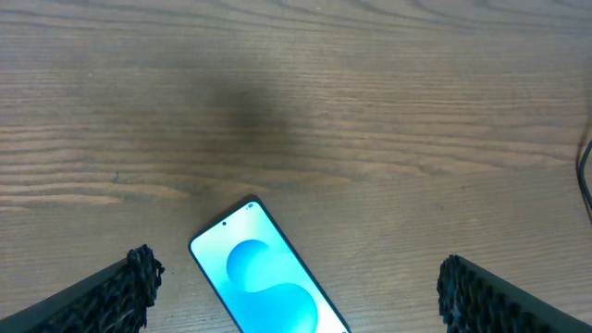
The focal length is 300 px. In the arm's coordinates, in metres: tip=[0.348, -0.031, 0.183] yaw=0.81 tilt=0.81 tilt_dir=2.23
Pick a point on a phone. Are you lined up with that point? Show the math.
Phone: at (270, 292)
Where the gripper would land if lowered vertically: (264, 273)
Error right in the image ~ 0.007 m
Error up in the image ~ -0.016 m
Image right, in the arm's axes = (cos(yaw), sin(yaw)) = (cos(0.81), sin(0.81)) = (0.689, 0.724)
Image up, in the arm's axes = (-sin(yaw), cos(yaw)) = (-0.724, 0.689)
Move = error right * image right + error up * image up = 0.007 * (0.689, 0.724) + (-0.016) * (-0.724, 0.689) = (0.016, -0.006) m
Target = tip + move = (0.348, -0.031) + (0.016, -0.006) = (0.364, -0.037) m
Distance to move = sqrt(0.016**2 + (-0.006)**2) = 0.017 m
Lined up (within 0.02 m)? 0.017 < 0.02, so yes
